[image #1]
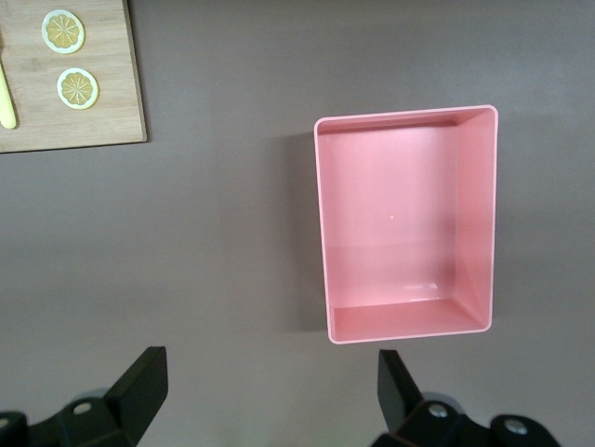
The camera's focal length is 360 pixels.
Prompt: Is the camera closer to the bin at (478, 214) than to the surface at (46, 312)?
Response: Yes.

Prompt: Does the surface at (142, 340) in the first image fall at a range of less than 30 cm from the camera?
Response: No.

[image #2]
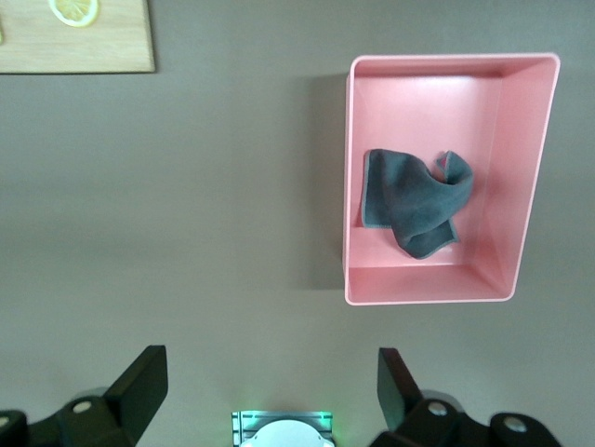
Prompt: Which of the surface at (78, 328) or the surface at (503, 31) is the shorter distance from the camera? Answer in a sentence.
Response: That would be the surface at (503, 31).

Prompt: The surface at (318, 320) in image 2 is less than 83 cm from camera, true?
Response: Yes.

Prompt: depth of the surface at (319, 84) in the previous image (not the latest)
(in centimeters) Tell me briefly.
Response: 55.0 cm.

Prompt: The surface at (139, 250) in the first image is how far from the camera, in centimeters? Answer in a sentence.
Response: Its depth is about 59.9 cm.

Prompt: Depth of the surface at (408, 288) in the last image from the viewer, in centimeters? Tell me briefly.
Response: Close to 53.5 cm.

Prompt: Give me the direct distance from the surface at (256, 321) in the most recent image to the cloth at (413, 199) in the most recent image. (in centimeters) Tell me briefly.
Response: About 33.4 cm.

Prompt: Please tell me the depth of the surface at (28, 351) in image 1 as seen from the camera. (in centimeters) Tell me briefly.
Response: Approximately 63.2 cm.

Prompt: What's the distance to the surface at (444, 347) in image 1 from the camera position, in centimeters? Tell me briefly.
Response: About 63.8 cm from the camera.

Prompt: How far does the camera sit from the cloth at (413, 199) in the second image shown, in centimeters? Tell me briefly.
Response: Approximately 51.7 cm.

